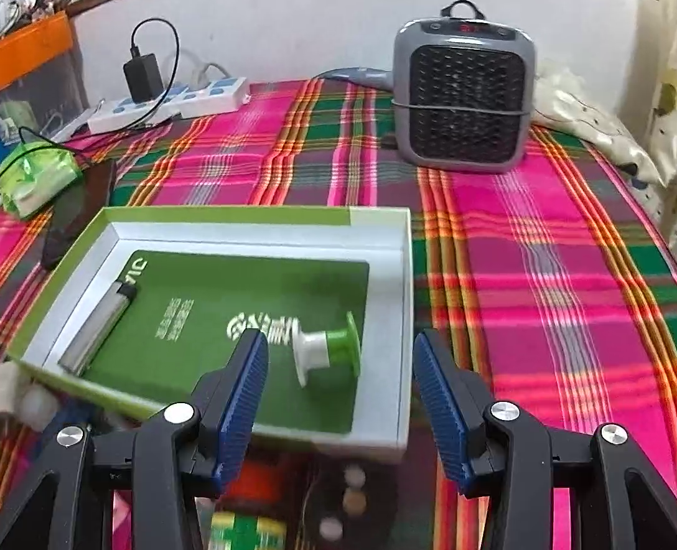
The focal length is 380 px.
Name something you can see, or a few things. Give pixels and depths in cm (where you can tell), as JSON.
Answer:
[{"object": "green-edged white box tray", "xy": [403, 261]}, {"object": "green-and-white spool", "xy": [328, 354], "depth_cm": 18.7}, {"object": "silver lighter", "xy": [98, 326], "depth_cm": 21.6}, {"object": "green-yellow box", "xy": [247, 544], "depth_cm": 11.8}]

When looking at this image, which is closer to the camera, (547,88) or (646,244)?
(646,244)

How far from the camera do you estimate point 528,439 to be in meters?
0.069

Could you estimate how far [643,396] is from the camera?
16.3 centimetres

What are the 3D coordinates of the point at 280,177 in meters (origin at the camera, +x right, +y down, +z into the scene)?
(-0.052, -0.087, 0.333)

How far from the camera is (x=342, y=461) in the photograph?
0.153 m

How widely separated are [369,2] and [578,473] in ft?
1.844

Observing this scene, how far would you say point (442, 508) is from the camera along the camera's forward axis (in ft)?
0.484

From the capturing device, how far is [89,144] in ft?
1.474

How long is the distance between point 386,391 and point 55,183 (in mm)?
392

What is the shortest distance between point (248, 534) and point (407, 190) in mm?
266

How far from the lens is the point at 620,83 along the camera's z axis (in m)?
0.435

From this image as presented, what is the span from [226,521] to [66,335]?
18.4 cm

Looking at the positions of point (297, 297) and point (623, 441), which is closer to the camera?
point (623, 441)

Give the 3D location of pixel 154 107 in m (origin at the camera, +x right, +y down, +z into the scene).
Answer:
(-0.251, -0.222, 0.439)

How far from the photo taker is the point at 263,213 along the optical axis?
0.248m

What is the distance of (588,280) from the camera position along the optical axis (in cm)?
22.5

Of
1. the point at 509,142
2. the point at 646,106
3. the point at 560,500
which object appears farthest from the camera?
the point at 646,106
